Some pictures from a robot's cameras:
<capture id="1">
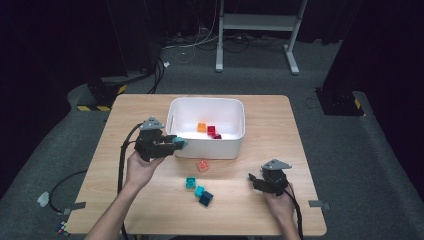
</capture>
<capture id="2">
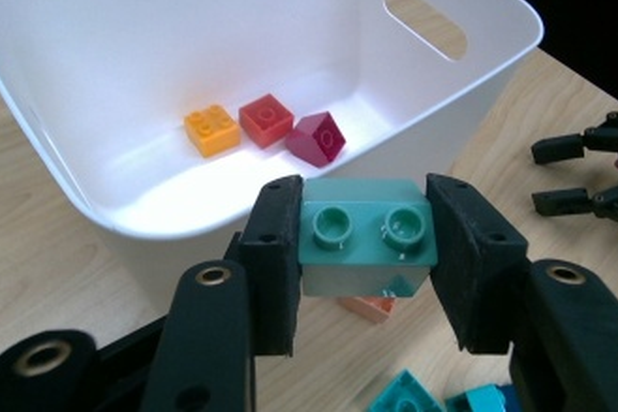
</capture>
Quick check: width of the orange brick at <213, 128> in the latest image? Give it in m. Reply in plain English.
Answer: I'd estimate 0.034 meters.
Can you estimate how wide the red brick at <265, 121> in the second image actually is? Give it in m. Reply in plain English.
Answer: Approximately 0.039 meters.
